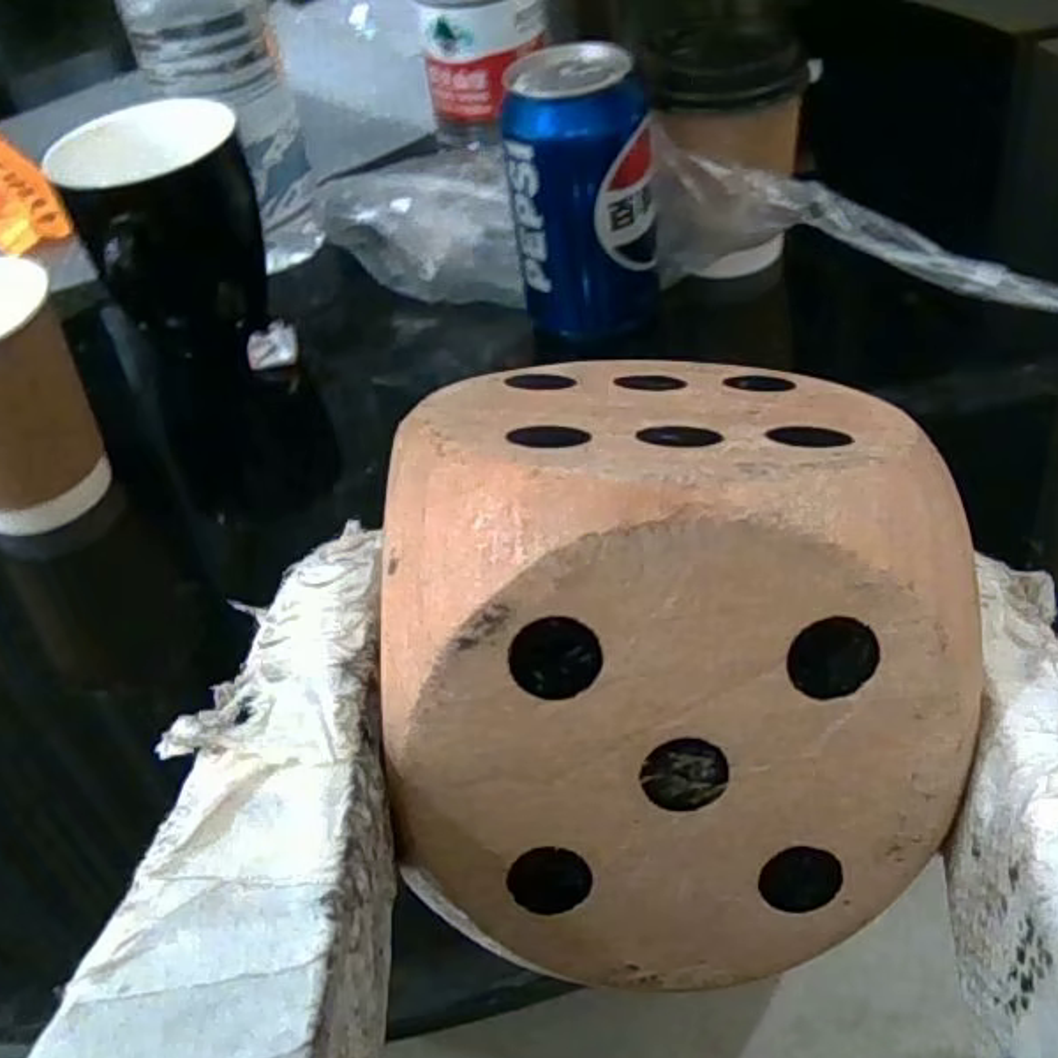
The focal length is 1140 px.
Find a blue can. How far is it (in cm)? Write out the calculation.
Location: (579, 126)
Endpoints: (512, 198), (650, 184)
Size in the image = √((650 - 512)² + (198 - 184)²) = 139 px
Actual size ≈ 6.3 cm
Distance = focal length × actual size / size in the image = 1140 × 6.3 / 139 = 51.7 cm
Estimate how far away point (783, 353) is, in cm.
52.9
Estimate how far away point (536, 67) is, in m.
0.495
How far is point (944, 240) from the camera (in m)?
0.581
